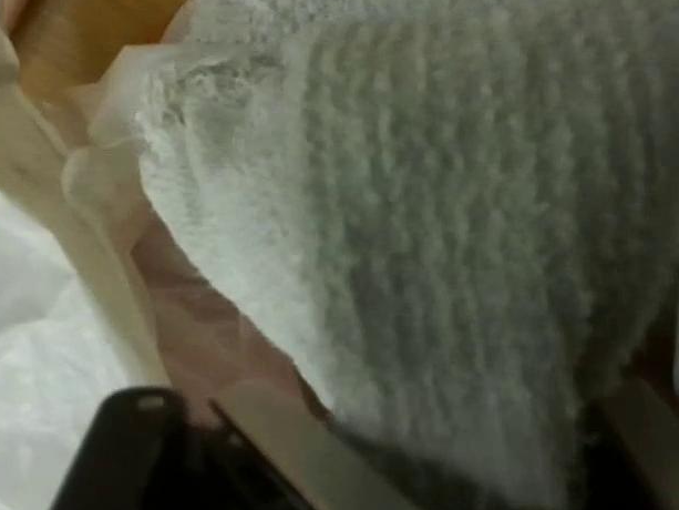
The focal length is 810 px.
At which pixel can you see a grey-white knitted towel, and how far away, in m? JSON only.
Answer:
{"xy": [441, 177], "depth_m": 0.108}

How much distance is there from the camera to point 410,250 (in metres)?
0.110

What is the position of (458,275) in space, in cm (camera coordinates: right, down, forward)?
(1.6, 0.3, 11.0)

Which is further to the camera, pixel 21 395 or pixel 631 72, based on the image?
pixel 21 395

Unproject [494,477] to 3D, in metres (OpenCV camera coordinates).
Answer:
(0.021, 0.031, 0.113)

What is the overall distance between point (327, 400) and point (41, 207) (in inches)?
4.89

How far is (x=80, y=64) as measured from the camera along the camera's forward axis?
0.964 ft

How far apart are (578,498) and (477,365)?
2.3 centimetres

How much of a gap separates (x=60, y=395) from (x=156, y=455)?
120 millimetres

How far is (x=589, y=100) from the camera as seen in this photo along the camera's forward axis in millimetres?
108

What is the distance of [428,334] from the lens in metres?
0.112

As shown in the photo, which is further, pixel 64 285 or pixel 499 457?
pixel 64 285

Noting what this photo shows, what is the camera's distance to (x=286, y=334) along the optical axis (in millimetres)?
118

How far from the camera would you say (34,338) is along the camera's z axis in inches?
8.46

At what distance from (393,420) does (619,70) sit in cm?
5.6

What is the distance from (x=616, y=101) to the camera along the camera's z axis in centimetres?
10.8

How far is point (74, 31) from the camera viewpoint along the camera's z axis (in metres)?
0.286

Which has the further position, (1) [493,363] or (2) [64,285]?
(2) [64,285]
